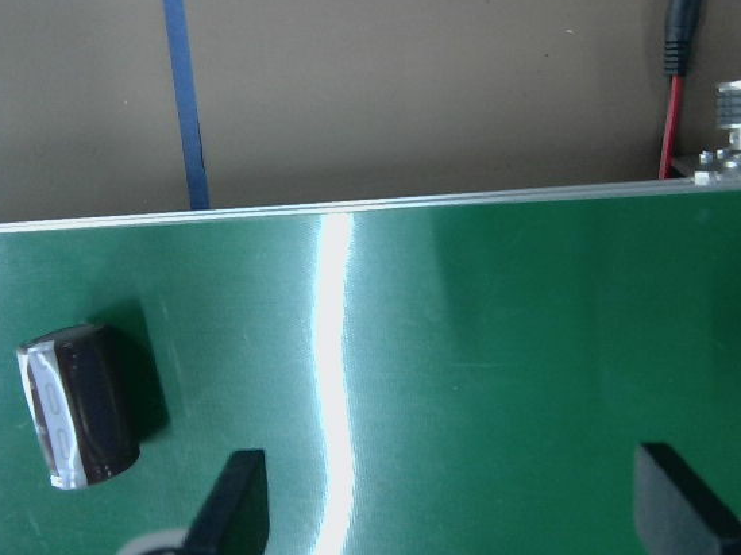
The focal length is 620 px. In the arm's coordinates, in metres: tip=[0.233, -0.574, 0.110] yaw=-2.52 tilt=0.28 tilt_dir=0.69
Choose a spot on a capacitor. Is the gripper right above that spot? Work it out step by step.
Capacitor: pixel (68, 366)
Where the gripper would land: (474, 399)
Gap right in the image ≈ -0.142 m
Gap up in the image ≈ 0.007 m
Image right, in the arm's axes = (cos(yaw), sin(yaw)) = (cos(-2.52), sin(-2.52)) = (-0.813, -0.582)
Image up, in the arm's axes = (-sin(yaw), cos(yaw)) = (0.582, -0.813)
Move = gap right × image right + gap up × image up = -0.142 × (-0.813, -0.582) + 0.007 × (0.582, -0.813) = (0.120, 0.077) m
New position = tip + move = (0.233, -0.574) + (0.120, 0.077) = (0.353, -0.497) m
Distance to move = √(0.120² + 0.077²) = 0.143 m
Lined up (within 0.02 m)? 0.143 ≥ 0.02, so no
